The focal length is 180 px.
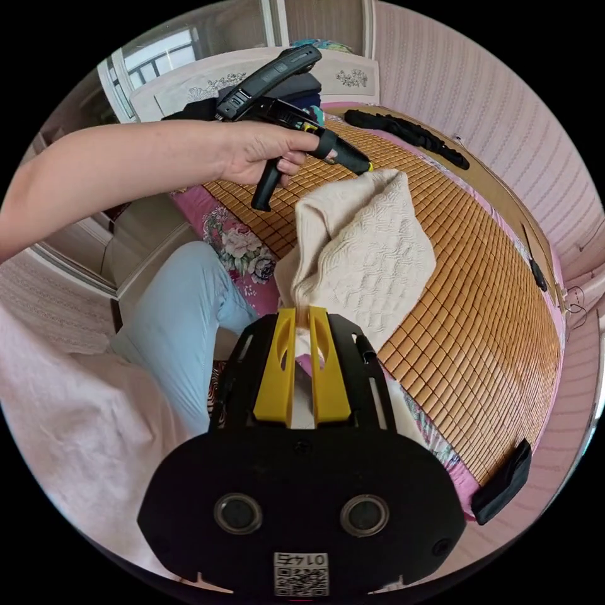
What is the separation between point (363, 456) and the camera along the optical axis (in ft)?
0.133

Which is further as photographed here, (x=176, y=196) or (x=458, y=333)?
(x=176, y=196)

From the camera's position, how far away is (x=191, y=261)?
31.4 centimetres

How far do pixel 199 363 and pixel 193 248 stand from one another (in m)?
0.246

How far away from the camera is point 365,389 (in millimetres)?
66

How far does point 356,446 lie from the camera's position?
0.043m

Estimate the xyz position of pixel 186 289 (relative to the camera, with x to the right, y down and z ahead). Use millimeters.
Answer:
(-227, -39, 294)

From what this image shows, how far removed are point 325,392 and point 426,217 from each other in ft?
1.729

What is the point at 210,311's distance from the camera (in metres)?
0.332

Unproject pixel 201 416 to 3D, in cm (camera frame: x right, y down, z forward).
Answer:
(-16.5, 17.1, 22.4)

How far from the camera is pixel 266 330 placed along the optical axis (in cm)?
9.6

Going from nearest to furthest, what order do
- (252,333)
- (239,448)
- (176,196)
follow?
1. (239,448)
2. (252,333)
3. (176,196)

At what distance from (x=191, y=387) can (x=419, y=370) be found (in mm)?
385

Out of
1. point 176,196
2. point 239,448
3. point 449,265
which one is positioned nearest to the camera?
point 239,448

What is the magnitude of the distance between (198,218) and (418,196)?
0.648 meters

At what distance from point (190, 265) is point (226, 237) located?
11.1 cm

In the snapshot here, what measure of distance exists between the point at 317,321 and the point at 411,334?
0.254 meters

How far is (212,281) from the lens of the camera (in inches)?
13.52

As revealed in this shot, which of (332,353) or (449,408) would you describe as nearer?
(332,353)

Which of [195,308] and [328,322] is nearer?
[328,322]

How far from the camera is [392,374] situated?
261mm

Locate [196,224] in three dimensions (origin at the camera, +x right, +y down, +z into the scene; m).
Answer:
(-0.304, -0.241, 0.408)

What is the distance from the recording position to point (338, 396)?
0.064 meters
